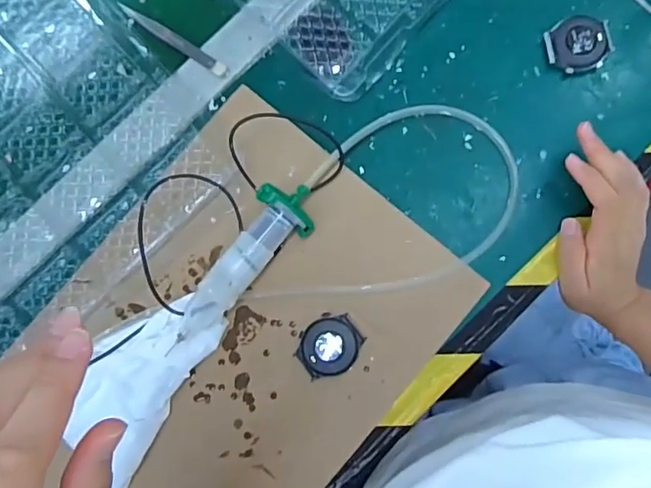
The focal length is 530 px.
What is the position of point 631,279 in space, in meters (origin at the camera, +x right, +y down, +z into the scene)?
(0.239, 0.027, 0.405)

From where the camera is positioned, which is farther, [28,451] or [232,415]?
[232,415]

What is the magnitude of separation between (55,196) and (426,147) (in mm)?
308

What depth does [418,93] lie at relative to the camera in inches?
17.38

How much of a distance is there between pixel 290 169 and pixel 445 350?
0.625 ft

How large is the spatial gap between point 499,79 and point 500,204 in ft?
0.346

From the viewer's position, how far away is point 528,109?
16.94 inches

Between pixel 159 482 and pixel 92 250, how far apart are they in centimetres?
19.0

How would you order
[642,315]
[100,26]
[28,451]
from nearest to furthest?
[28,451]
[642,315]
[100,26]

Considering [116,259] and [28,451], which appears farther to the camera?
[116,259]

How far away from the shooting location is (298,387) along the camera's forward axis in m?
0.413

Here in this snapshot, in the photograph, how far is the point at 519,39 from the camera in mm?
437

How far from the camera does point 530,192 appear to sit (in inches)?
16.41

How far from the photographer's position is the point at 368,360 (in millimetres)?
411

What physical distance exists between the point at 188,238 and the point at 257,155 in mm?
87

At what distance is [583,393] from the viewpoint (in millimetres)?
434

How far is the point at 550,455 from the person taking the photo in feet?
0.824

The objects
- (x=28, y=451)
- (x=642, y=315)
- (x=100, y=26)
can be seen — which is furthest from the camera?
(x=100, y=26)

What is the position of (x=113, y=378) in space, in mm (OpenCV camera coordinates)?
(-161, 102, 414)

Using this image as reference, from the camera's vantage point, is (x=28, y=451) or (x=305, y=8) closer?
(x=28, y=451)

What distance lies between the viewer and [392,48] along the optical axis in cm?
43.9

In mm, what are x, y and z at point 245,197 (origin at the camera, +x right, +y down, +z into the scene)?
(-64, -37, 431)

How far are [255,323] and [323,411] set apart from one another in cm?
8.6
